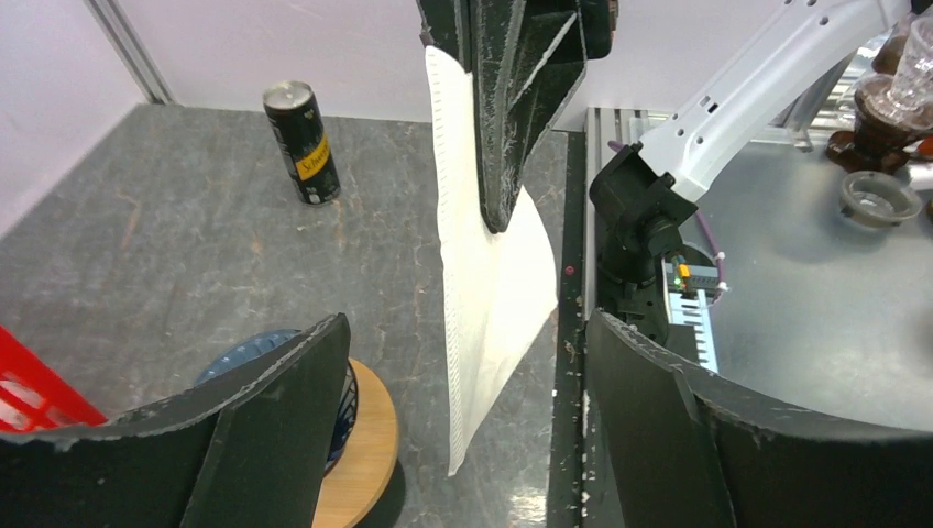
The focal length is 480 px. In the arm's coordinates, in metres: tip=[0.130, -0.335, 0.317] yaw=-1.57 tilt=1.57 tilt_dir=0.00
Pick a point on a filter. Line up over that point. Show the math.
Filter: at (492, 275)
Going straight down, the gripper lands at: (468, 324)
Gap right in the picture ≈ 0.009 m
Gap up in the picture ≈ 0.018 m
Picture right, in the arm's axes = (cos(yaw), sin(yaw)) = (cos(-1.57), sin(-1.57)) = (0.001, -1.000)
Picture up, in the arm's axes = (-sin(yaw), cos(yaw)) = (1.000, 0.001)
Move = gap right * picture right + gap up * picture up = 0.009 * (0.001, -1.000) + 0.018 * (1.000, 0.001) = (0.018, -0.009) m
Target = tip + move = (0.130, -0.335) + (0.018, -0.009) = (0.148, -0.344) m
Length of the move = sqrt(0.018^2 + (-0.009)^2) = 0.02012 m
Lined up to begin with (within 0.02 m)? 0.02012 >= 0.02, so no
